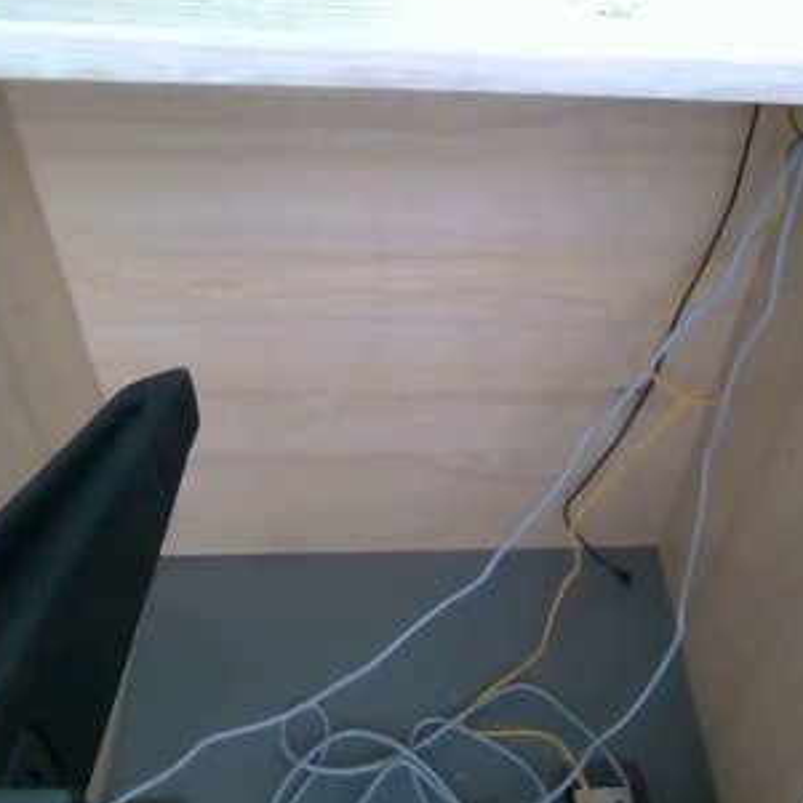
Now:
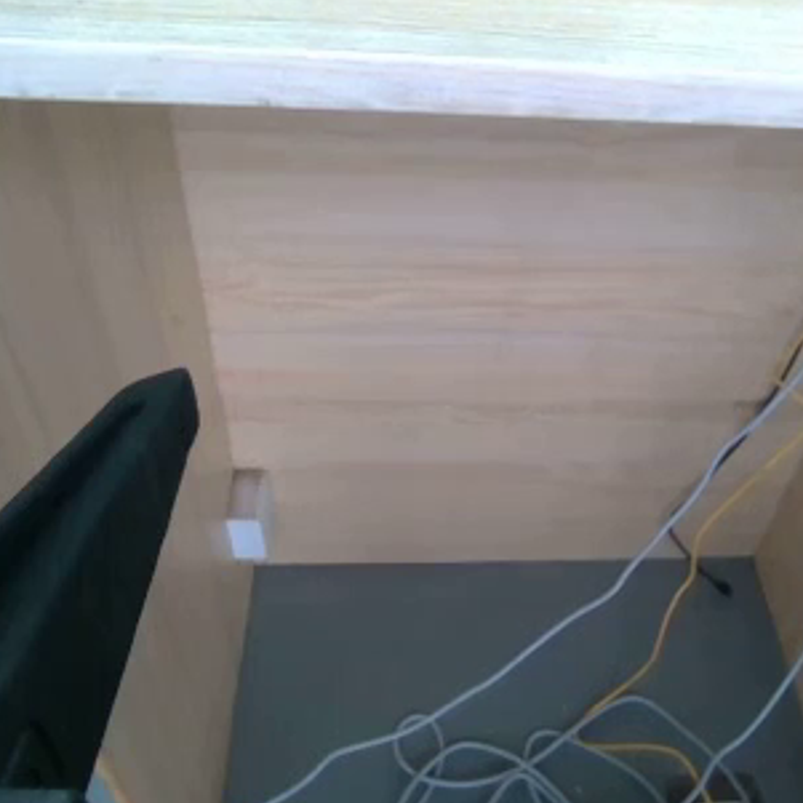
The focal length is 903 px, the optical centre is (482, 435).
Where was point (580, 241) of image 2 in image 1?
[436, 228]
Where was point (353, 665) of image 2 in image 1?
[245, 652]
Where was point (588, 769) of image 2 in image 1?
[471, 756]
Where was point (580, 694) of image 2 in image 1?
[469, 681]
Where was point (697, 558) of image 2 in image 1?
[588, 546]
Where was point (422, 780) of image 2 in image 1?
[305, 767]
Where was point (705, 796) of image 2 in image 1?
[582, 780]
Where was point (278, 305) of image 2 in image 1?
[143, 294]
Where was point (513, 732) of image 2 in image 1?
[400, 719]
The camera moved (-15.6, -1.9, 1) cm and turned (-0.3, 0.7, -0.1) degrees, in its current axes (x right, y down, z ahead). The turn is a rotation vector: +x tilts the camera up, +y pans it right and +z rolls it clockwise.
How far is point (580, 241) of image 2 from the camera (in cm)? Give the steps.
Same point in image 1: (436, 228)
Lens distortion: small
Without the rotation = (436, 228) rotated by (0.3, -0.7, 0.1) degrees = (425, 223)
Disparity in x = 425 - 580 = -155 px
Pixels from centre = 425 - 482 = -57 px
Depth = (focal length * move right - pixels from centre * move ahead) / disparity = (903 * (-15.6) - (-57) * 1) / (-155) = (-14086.8 - (-57)) / (-155) = -14029.8 / (-155) = 90.5 cm
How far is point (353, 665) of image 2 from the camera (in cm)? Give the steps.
Same point in image 1: (245, 652)
Lens distortion: small
Without the rotation = (245, 652) rotated by (0.3, -0.7, 0.1) degrees = (233, 647)
Disparity in x = 233 - 353 = -120 px
Pixels from centre = 233 - 482 = -249 px
Depth = (focal length * move right - pixels from centre * move ahead) / disparity = (903 * (-15.6) - (-249) * 1) / (-120) = (-14086.8 - (-249)) / (-120) = -13837.8 / (-120) = 115.3 cm
